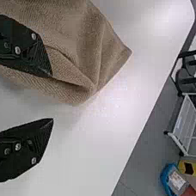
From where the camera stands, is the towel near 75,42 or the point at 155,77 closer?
the towel near 75,42
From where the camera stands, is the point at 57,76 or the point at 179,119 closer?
the point at 57,76
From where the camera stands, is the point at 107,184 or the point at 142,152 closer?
the point at 107,184
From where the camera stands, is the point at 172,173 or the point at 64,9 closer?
the point at 64,9
